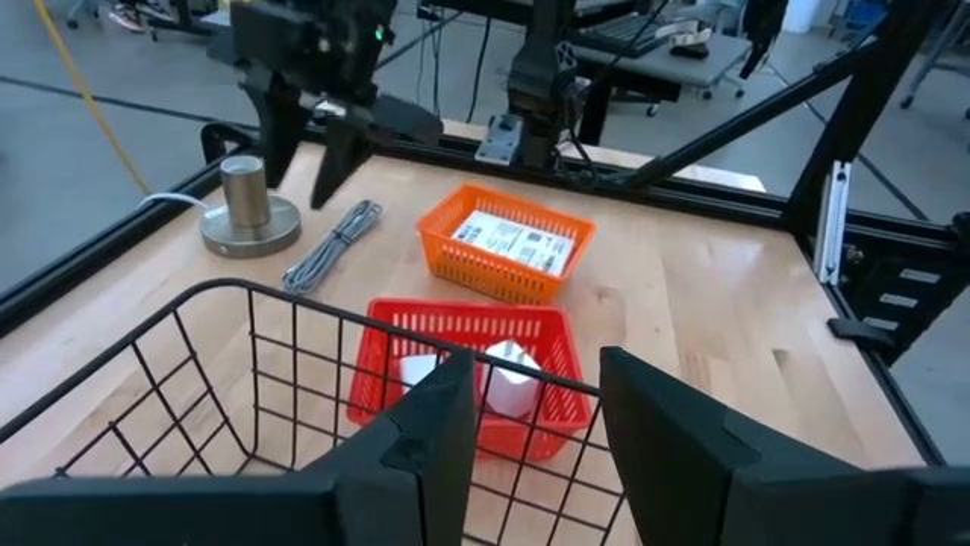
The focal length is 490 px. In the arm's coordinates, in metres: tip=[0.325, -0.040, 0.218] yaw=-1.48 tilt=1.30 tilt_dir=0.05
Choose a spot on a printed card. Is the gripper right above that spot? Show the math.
Printed card: pixel (513, 240)
Going straight down, the gripper lands: below the picture
Offset right in the picture: about 0.038 m
Offset up in the picture: about 0.354 m
Picture right, in the arm's axes = (cos(yaw), sin(yaw)) = (cos(-1.48), sin(-1.48)) = (0.091, -0.996)
Picture up, in the arm's axes = (-sin(yaw), cos(yaw)) = (0.996, 0.091)
Move = offset right * picture right + offset up * picture up = 0.038 * (0.091, -0.996) + 0.354 * (0.996, 0.091) = (0.356, -0.006) m
Goal = tip + move = (0.325, -0.040) + (0.356, -0.006) = (0.681, -0.046) m
Distance to move = sqrt(0.356^2 + (-0.006)^2) = 0.356 m
Lined up (within 0.02 m)? 0.356 >= 0.02, so no
